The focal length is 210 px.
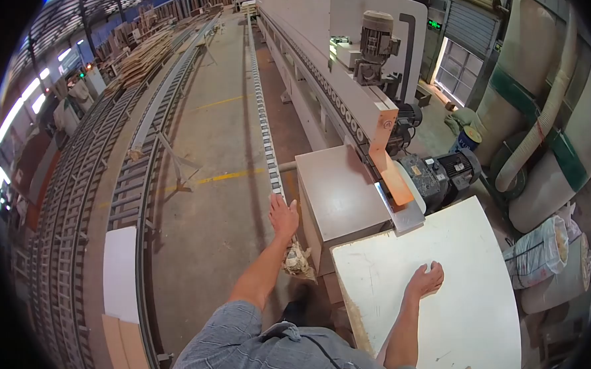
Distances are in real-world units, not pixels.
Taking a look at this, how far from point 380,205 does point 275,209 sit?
0.381 m

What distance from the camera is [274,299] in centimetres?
132.7

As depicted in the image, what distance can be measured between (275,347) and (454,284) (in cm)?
76.4

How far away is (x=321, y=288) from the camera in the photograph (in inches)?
52.92

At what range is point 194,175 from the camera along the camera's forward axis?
217.6 centimetres

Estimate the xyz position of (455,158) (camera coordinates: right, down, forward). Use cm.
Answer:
(88.4, -13.9, 87.5)

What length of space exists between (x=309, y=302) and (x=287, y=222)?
38.49 inches

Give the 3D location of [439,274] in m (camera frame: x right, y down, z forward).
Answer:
(0.470, 0.309, 0.510)

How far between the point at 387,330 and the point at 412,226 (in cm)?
39.1

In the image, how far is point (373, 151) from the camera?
2.627 ft

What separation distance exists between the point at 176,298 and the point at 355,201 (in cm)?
171.1

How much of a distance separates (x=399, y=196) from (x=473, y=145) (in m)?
2.115

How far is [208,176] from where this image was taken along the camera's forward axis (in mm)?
2124

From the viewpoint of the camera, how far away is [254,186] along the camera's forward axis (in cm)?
192.8

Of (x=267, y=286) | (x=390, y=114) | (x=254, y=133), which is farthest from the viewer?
(x=254, y=133)

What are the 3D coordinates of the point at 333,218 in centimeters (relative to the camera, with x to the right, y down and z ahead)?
(13.1, 11.7, 70.2)

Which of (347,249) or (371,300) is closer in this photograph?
(371,300)

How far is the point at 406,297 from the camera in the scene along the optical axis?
512 mm

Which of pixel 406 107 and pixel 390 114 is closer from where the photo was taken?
pixel 390 114

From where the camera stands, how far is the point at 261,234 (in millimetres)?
1587

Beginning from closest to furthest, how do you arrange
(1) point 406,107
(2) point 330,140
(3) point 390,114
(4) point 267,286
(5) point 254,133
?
1. (4) point 267,286
2. (3) point 390,114
3. (1) point 406,107
4. (2) point 330,140
5. (5) point 254,133

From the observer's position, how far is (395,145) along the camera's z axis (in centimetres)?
93.9

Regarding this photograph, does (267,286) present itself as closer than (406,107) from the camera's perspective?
Yes
